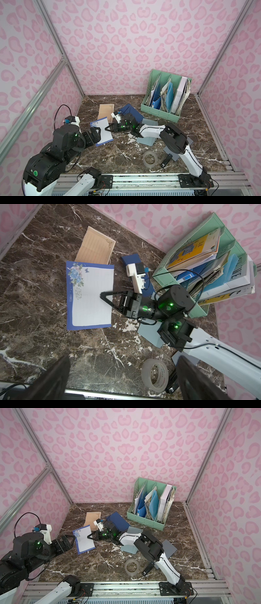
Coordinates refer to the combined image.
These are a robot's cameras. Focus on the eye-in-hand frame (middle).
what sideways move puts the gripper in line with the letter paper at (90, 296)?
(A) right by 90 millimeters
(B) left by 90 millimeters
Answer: (B) left by 90 millimeters
